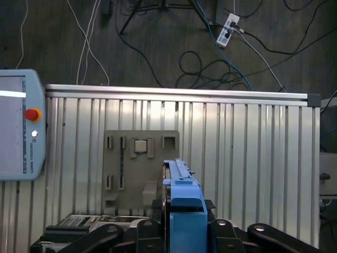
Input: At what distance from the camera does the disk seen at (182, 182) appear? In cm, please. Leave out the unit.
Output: 13.9
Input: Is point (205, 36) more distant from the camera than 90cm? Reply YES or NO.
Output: YES.
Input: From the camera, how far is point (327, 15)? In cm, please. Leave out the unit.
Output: 148.8
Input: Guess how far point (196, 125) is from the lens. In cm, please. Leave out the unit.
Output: 59.8
